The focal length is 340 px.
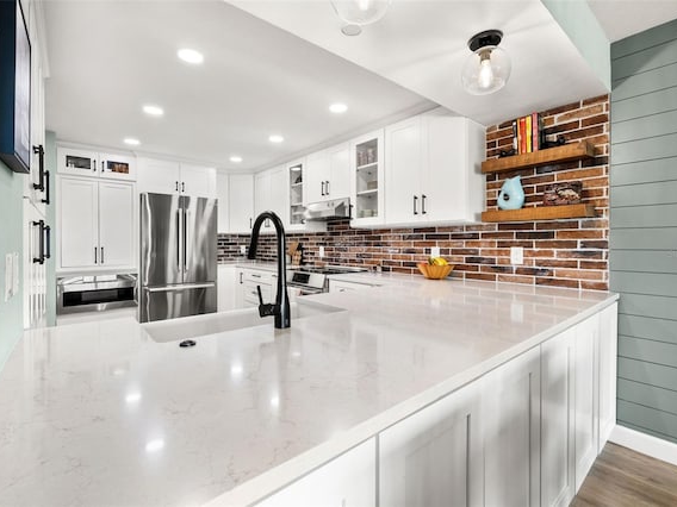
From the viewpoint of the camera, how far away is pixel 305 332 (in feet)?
3.71

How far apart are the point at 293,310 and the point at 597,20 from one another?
226 cm

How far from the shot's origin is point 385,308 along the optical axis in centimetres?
156

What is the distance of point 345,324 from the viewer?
1259mm

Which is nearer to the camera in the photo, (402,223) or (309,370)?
(309,370)

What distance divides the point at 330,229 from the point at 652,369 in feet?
10.1

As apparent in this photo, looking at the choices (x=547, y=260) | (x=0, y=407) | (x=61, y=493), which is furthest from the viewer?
(x=547, y=260)

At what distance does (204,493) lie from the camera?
1.34 feet

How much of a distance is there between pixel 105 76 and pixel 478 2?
230cm

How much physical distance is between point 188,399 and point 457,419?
638mm

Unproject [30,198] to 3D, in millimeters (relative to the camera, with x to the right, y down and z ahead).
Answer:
(-1116, -200, 1214)

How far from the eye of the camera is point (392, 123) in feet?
10.1

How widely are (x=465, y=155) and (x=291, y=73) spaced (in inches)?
53.4

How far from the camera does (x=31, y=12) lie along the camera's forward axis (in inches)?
53.8

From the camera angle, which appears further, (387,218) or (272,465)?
(387,218)

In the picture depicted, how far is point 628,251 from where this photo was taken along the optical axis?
6.73ft

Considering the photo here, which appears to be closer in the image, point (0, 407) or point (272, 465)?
point (272, 465)

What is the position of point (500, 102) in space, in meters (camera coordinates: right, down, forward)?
(1.03, -0.96, 2.23)

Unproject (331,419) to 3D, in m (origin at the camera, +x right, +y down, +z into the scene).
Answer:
(-0.01, 0.29, 0.59)

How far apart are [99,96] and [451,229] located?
2.95 meters

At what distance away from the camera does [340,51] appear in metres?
1.64

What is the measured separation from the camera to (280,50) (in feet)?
6.54

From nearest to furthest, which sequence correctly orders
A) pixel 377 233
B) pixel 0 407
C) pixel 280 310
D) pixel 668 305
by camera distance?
pixel 0 407
pixel 280 310
pixel 668 305
pixel 377 233
